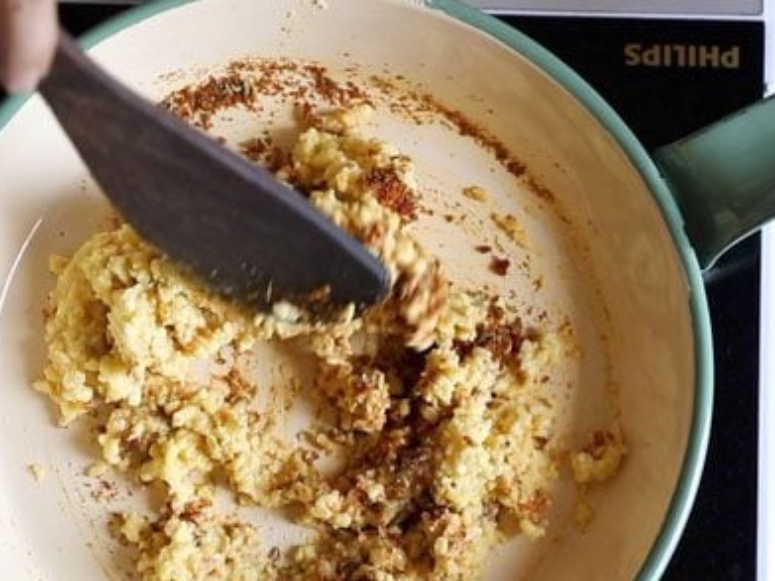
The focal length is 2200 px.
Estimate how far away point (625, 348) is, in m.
0.698
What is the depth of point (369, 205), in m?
0.674
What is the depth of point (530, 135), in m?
0.698
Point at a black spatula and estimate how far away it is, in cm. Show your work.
Pixel: (207, 199)
Opposite edges: (44, 80), (373, 302)
Apparent span = sqrt((373 - 44)^2 + (302 - 80)^2) = 397 px
Actual span: about 11.3 cm
Depth = focal length * actual span / apparent span = 2200 * 11.3 / 397 = 62.6 cm
